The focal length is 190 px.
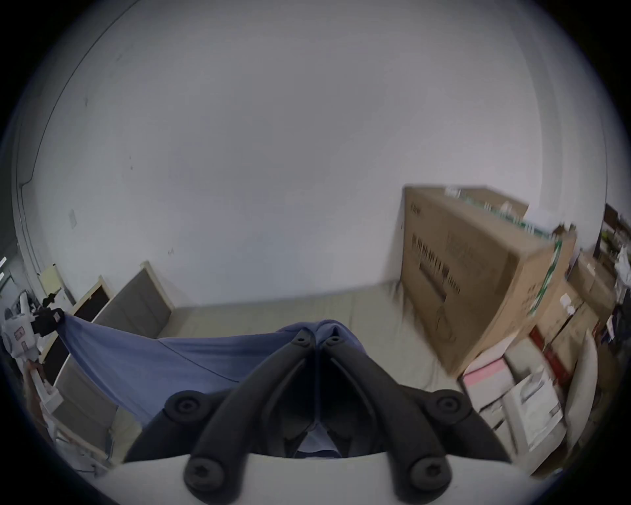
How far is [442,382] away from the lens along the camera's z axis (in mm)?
433

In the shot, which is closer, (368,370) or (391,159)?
(368,370)

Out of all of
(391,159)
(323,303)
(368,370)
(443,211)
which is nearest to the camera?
(368,370)

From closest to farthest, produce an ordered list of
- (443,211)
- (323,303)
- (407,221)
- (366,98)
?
(443,211)
(366,98)
(407,221)
(323,303)

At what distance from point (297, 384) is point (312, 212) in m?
0.75

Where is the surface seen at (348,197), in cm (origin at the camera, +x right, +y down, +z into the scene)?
(14.0, -23.2, 75.8)

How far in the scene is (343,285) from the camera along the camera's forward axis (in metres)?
0.97

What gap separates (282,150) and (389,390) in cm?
77.2

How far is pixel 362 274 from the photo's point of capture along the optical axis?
94.0 cm

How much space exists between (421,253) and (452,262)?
0.688ft

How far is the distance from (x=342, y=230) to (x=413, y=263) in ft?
1.18

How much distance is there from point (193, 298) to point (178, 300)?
0.16 meters

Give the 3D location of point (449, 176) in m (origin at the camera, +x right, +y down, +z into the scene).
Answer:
(0.630, -0.360, 0.687)

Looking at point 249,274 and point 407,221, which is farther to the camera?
point 249,274

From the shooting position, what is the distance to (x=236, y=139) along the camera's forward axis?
0.62 m

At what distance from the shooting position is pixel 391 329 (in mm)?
689

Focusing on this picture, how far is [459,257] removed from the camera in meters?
0.43

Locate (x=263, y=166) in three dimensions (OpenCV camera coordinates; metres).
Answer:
(-0.211, -0.348, 0.688)

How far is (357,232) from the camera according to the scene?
83.4 centimetres

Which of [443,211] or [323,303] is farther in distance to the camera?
[323,303]

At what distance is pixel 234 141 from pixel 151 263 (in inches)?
36.57

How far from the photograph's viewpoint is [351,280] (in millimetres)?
957

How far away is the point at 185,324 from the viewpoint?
87.9cm
